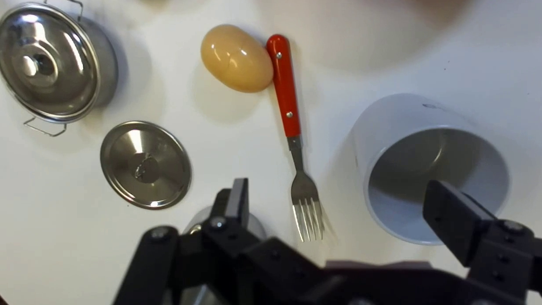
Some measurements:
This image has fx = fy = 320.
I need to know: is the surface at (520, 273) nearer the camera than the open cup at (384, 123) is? yep
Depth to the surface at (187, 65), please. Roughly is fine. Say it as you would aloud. twelve inches
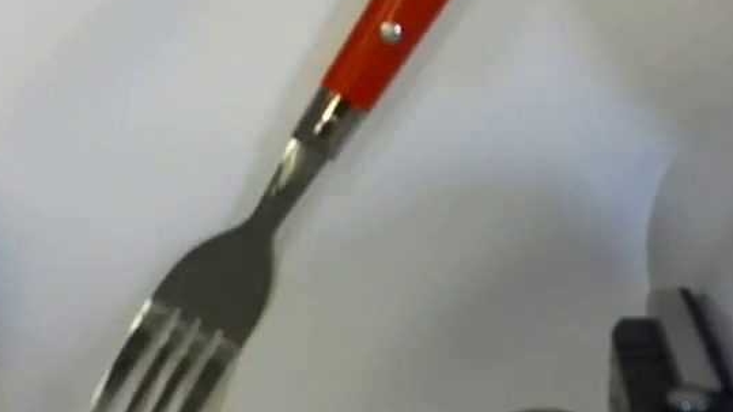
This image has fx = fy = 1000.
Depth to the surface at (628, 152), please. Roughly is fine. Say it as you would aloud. ten inches
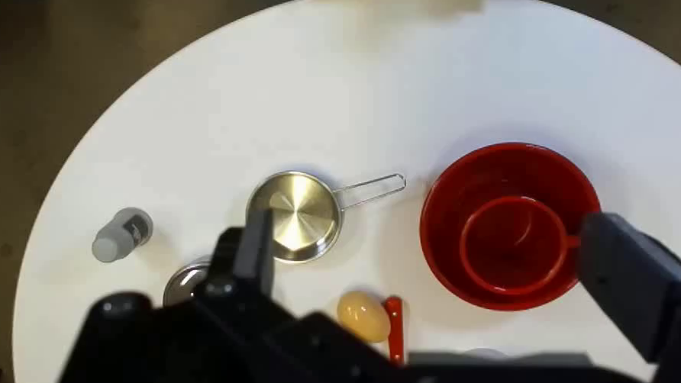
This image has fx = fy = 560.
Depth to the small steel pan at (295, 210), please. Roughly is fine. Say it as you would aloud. twenty-three inches
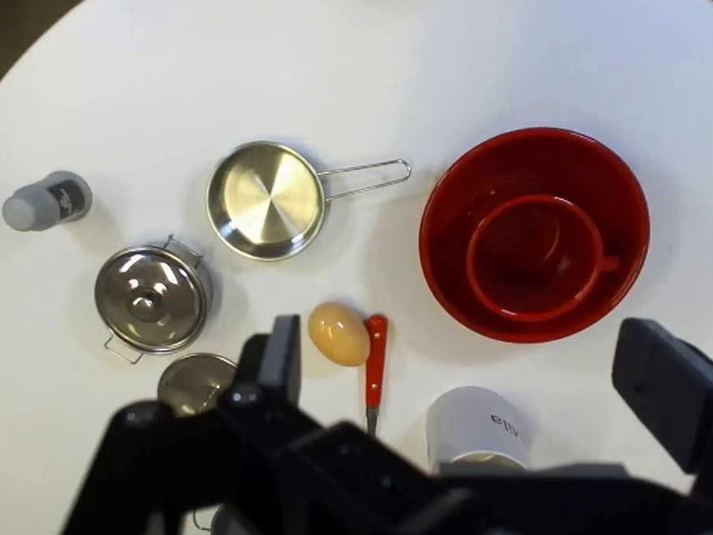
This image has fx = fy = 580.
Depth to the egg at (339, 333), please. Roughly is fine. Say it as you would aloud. nineteen inches
